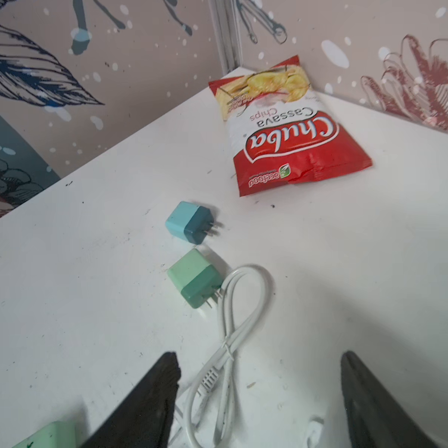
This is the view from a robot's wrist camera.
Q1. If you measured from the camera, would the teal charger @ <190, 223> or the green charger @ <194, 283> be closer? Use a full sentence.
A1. In this photo, of the teal charger @ <190, 223> and the green charger @ <194, 283>, the one closer to the camera is the green charger.

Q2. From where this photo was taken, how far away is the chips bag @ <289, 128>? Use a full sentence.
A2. The photo places the chips bag @ <289, 128> at a depth of 0.358 metres.

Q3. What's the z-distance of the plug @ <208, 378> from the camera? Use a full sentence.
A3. From where the picture was taken, the plug @ <208, 378> is about 0.219 metres away.

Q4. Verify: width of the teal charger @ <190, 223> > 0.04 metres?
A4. Yes.

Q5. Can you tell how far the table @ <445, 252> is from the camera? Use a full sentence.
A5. Measured from the camera, the table @ <445, 252> is 0.271 metres away.

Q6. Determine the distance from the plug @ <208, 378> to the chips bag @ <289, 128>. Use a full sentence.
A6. The distance of the plug @ <208, 378> from the chips bag @ <289, 128> is about 0.300 metres.

